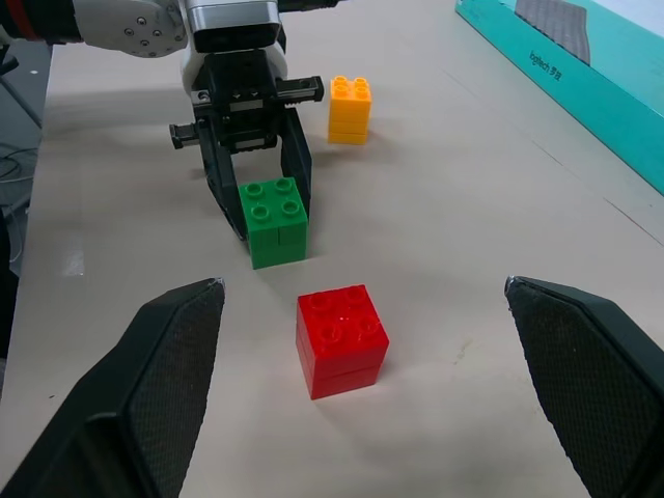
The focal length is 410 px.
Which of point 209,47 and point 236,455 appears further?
point 209,47

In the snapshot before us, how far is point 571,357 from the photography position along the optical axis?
7.6cm

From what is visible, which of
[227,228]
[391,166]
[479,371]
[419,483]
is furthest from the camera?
[391,166]

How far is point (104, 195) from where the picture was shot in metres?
0.26

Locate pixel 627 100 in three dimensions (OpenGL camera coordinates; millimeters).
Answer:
(247, 122, -334)

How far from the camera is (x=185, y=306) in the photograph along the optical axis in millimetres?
77

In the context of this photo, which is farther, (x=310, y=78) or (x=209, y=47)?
(x=310, y=78)

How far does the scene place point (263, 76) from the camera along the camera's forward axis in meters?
0.23

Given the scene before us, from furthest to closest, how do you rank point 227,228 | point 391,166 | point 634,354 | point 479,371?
point 391,166
point 227,228
point 479,371
point 634,354

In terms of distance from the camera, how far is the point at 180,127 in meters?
0.25

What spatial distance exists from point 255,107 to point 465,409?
0.19 meters

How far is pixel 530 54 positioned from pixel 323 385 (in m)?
0.44

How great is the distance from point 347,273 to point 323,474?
0.10 metres

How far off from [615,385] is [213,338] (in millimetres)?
76

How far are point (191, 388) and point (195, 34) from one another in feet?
0.58

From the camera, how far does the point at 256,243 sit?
209 millimetres

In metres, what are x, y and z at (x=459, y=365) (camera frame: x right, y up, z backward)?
(0.063, -0.056, -0.194)

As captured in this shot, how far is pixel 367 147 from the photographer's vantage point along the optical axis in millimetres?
320

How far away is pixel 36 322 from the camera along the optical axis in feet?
0.64

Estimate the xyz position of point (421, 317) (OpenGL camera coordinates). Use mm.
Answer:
(49, -36, -212)

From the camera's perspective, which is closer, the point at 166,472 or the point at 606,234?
the point at 166,472

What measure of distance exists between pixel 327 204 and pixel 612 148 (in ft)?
0.88

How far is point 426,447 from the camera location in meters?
0.17
